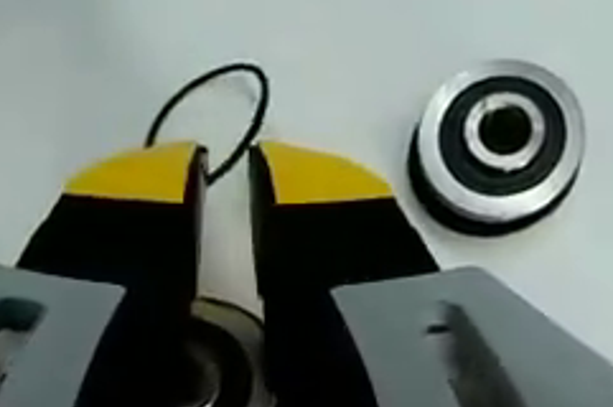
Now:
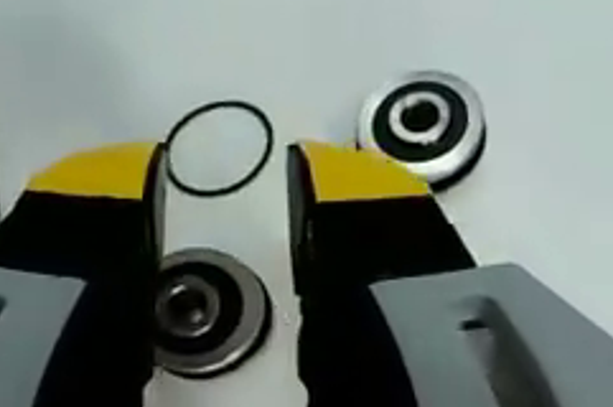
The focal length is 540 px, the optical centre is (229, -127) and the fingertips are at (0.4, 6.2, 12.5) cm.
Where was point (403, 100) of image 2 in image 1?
[482, 103]
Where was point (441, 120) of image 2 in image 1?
[533, 138]
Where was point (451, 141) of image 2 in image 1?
[544, 167]
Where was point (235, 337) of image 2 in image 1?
out of view
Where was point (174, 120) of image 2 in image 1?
[181, 81]
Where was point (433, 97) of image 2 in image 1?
[523, 102]
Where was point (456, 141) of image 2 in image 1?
[550, 168]
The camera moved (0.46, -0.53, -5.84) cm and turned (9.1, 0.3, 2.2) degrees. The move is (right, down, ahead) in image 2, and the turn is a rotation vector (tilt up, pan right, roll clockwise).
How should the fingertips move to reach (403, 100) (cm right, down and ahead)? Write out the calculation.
In image 1: (482, 103)
Lens distortion: too large to triangulate
Depth ≈ 15.7 cm
Right of the camera ≈ 5.6 cm
Down from the camera ≈ 7.3 cm
From the fingertips = (right, down, depth) − fingertips = (5.6, 7.3, 15.7) − (0.4, 6.2, 12.5) = (5.2, 1.1, 3.2) cm
Would closing now pinch that exact spot? no
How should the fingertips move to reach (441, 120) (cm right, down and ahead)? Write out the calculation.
In image 1: (533, 138)
Lens distortion: too large to triangulate
Depth ≈ 14.5 cm
Right of the camera ≈ 6.5 cm
Down from the camera ≈ 7.6 cm
From the fingertips = (right, down, depth) − fingertips = (6.5, 7.6, 14.5) − (0.4, 6.2, 12.5) = (6.1, 1.4, 2.0) cm
Would closing now pinch that exact spot? no
